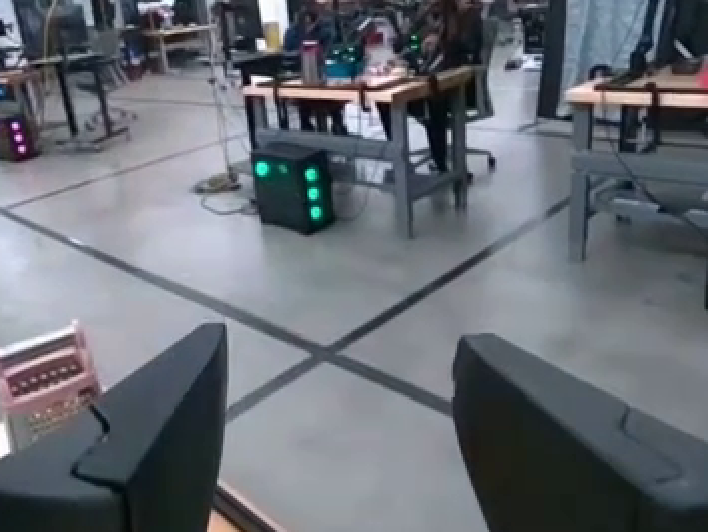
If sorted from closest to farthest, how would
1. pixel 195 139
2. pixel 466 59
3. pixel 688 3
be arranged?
pixel 688 3 < pixel 466 59 < pixel 195 139

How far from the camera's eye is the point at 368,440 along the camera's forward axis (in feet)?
7.304

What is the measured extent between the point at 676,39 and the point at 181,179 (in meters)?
3.478

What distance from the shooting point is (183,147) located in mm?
5897

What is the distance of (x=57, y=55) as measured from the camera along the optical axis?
5.871m

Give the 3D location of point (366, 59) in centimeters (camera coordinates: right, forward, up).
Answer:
(6.2, 372.5, 118.6)

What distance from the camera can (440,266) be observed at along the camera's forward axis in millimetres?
3385

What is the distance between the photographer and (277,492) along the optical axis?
203.1 centimetres

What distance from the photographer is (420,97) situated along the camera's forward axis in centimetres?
358.7

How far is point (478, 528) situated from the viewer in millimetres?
1880

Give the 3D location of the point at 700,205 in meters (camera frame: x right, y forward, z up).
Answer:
(1.553, 3.106, 0.276)

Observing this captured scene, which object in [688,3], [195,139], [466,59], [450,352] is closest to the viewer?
[450,352]

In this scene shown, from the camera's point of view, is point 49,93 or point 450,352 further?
point 49,93

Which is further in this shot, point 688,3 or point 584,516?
point 688,3

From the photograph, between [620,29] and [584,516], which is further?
[620,29]

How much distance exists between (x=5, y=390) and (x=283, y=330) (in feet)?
7.261

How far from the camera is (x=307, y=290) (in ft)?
10.639

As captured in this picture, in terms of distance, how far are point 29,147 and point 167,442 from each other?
688.7 centimetres

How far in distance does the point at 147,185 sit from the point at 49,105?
8.265 ft

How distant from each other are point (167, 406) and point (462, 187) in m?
4.170

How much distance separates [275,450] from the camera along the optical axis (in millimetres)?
2203

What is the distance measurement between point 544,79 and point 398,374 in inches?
158.51

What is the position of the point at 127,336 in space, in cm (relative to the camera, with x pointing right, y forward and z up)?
(-104.8, 293.0, -32.3)
